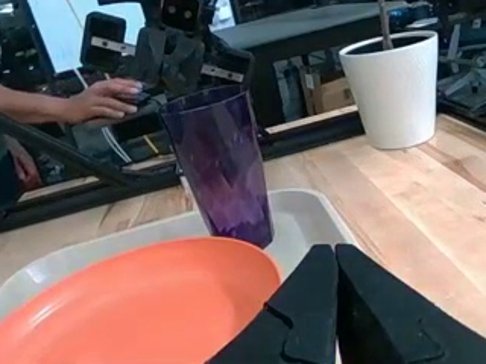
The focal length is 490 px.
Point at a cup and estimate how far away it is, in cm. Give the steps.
Pixel: (210, 123)
Endpoints: (187, 179), (261, 162)
Apparent size = √((261 − 187)² + (179 − 162)²) = 76 px
Actual size ≈ 7.6 cm
Depth = focal length × actual size ÷ apparent size = 490 × 7.6 ÷ 76 = 49.0 cm
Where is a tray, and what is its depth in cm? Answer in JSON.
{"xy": [307, 222], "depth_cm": 53.2}
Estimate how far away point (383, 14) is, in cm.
66.1
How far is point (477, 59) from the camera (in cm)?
388.3
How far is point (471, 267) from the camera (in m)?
0.400
